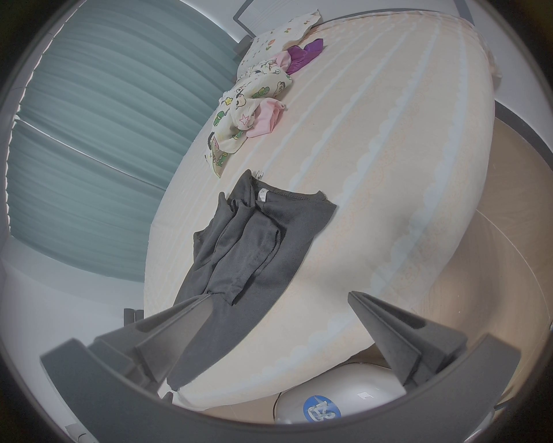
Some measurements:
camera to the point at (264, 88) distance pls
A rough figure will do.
26 cm.
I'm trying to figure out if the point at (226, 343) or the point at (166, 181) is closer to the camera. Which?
The point at (226, 343).
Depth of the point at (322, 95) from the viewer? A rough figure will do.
23 cm.
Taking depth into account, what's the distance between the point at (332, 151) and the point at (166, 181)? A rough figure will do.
180 cm.
